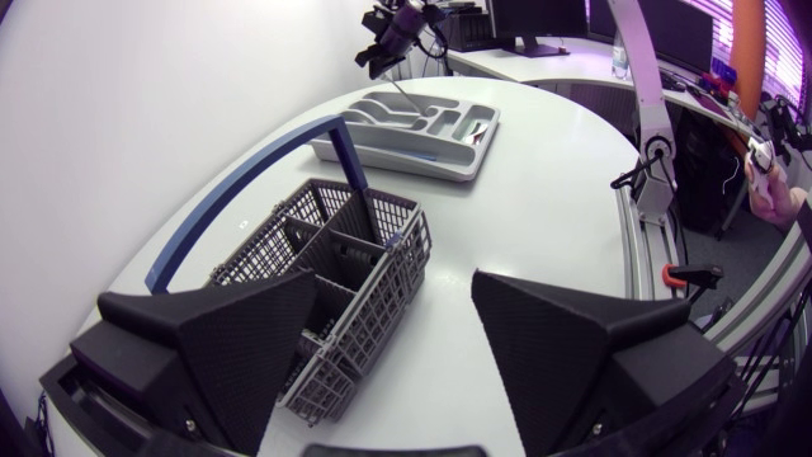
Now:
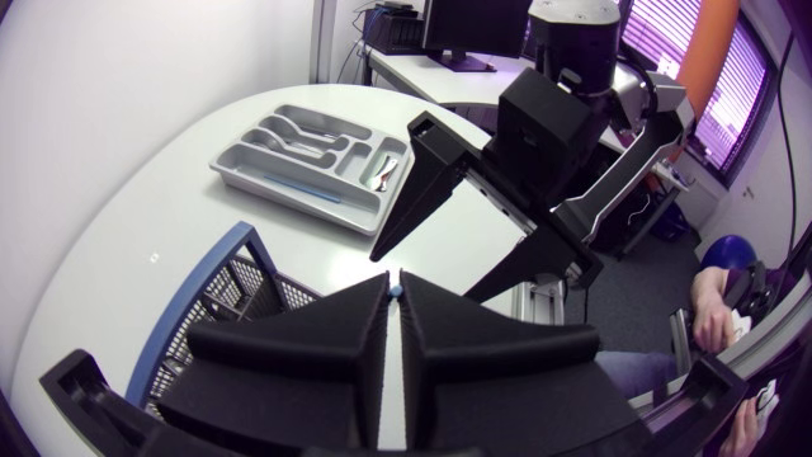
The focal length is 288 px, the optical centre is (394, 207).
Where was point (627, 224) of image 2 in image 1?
[722, 194]
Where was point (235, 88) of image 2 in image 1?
[322, 91]
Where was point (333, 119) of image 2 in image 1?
[420, 97]
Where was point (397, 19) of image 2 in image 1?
[464, 16]
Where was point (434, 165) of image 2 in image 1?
moved
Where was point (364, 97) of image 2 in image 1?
[448, 83]
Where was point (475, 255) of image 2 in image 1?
[578, 197]
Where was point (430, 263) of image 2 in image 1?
[534, 205]
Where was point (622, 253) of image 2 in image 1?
[721, 231]
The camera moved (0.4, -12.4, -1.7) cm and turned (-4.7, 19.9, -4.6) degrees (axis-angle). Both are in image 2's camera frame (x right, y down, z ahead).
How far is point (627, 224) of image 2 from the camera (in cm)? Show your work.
Same point in image 1: (722, 194)
Lens distortion: too large to triangulate
Depth by eye ≈ 135.6 cm
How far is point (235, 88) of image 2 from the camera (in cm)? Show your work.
Same point in image 1: (322, 91)
Lens distortion: too large to triangulate
Depth by eye ≈ 80.0 cm
